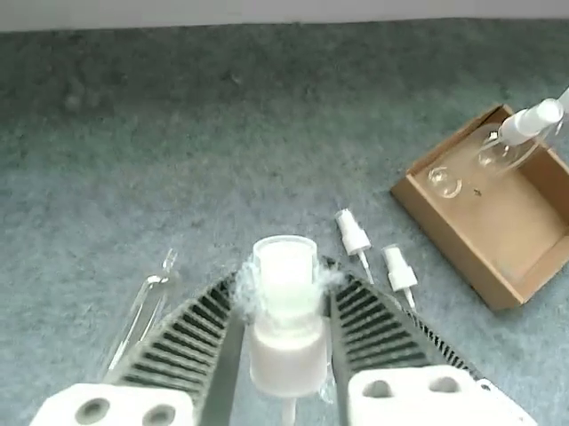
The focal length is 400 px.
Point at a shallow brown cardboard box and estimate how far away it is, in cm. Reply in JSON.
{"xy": [502, 234], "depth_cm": 40.7}
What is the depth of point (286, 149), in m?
0.403
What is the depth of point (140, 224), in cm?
35.4
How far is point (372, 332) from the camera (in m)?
0.094
